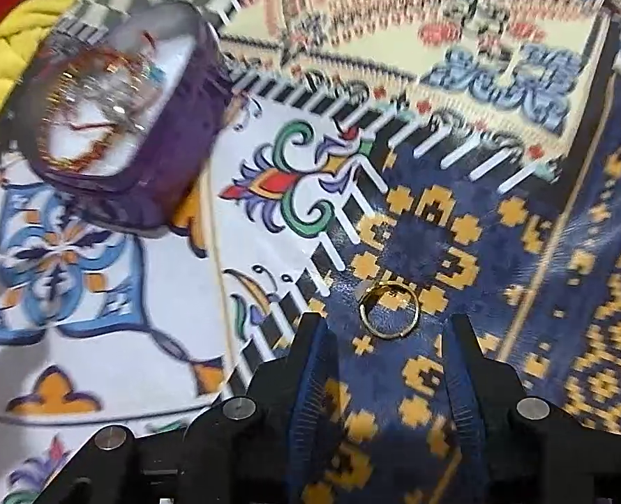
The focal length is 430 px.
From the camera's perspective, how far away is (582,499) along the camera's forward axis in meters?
0.05

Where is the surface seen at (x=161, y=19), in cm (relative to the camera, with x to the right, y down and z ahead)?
(-7.2, -10.3, 16.8)

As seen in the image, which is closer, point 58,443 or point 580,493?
point 580,493

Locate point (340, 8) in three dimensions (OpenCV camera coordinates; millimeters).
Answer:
(10, -104, 163)

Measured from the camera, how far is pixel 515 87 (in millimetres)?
126

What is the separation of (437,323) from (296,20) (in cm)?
13.9

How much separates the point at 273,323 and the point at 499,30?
0.14 m

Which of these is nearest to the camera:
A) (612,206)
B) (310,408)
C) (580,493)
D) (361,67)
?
(580,493)

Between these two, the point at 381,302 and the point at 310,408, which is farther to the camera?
the point at 381,302

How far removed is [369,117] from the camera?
14.5 cm

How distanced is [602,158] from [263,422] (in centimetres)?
12.7

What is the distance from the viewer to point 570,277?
0.381ft

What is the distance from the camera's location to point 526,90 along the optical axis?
4.91 inches

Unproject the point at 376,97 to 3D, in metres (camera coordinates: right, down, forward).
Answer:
(0.022, -0.054, 0.144)

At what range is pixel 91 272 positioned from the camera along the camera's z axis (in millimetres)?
152

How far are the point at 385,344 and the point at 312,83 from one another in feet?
0.33

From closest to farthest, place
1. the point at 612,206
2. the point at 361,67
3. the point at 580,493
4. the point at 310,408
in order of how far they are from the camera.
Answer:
1. the point at 580,493
2. the point at 310,408
3. the point at 612,206
4. the point at 361,67

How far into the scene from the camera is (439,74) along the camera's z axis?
0.14 meters

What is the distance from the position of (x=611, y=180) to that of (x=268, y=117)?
131 millimetres

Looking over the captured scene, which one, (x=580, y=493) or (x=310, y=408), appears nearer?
(x=580, y=493)

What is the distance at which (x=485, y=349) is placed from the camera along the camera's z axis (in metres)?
0.12

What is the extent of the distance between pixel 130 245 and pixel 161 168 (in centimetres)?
3.3

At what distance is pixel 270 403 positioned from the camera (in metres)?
0.09
